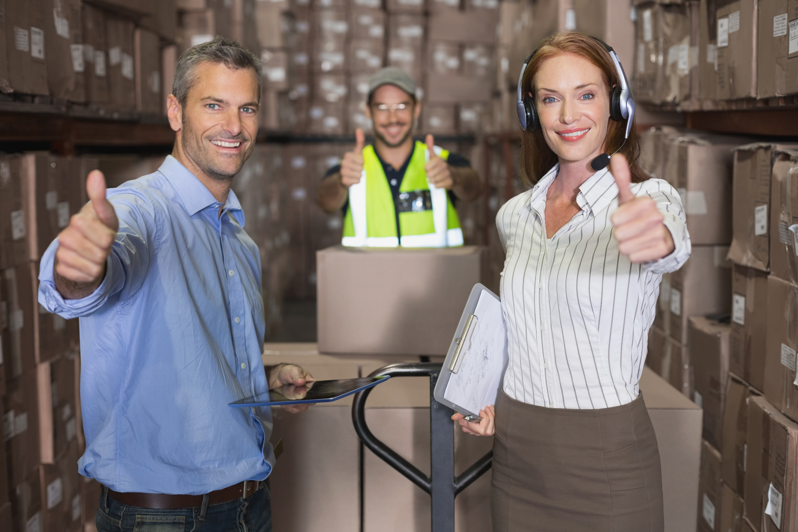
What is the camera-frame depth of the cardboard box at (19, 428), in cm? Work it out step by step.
Opposite edges: (19, 377), (24, 480)
True size parallel to the image plane ≈ 33.8 cm
Size in pixels = √((24 - 19)² + (480 - 377)²) = 103 px
Focal length ≈ 700 px
Depth = focal length × true size / size in pixels = 700 × 33.8 / 103 = 229.7 cm
